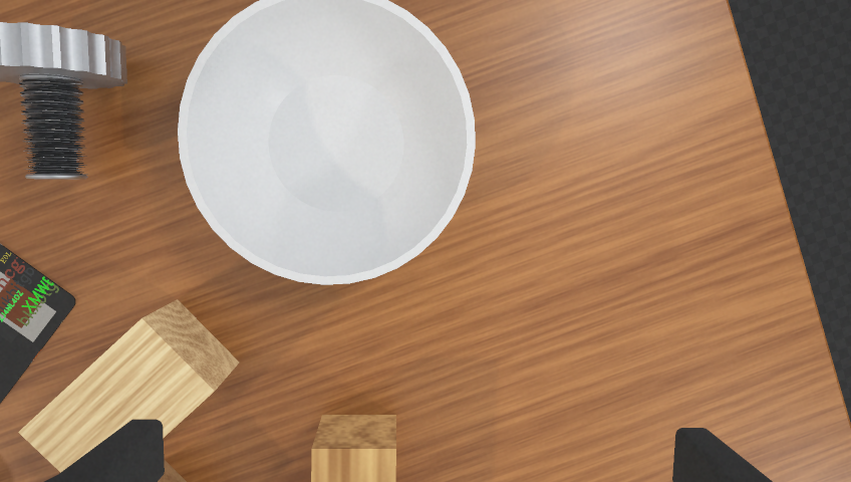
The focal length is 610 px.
Question: Relative to where the hand is now, is the bowl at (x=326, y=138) left or right?
Answer: left

Question: By how much should the gripper move forward to bring its tips level with the spot at (x=59, y=436)?
Answer: 8.4 centimeters

Question: lateral offset of the block located at (x=133, y=386) from the end effector's fingertips.
Answer: left 10.1 centimeters

Question: how far the bolt from gripper fingers
Answer: 17.8 centimeters

Question: Is the spot at (x=22, y=475) to the gripper's left or to its right?
Answer: left

Question: Measured only along the gripper's pointing direction, how far away from the fingertips is the bowl?
Answer: 12.2 centimeters

Question: In your own frame, how far and which ways do you need to move to touch the spot at (x=592, y=274)?
Answer: right 7.2 centimeters, up 1.5 centimeters and forward 13.0 centimeters

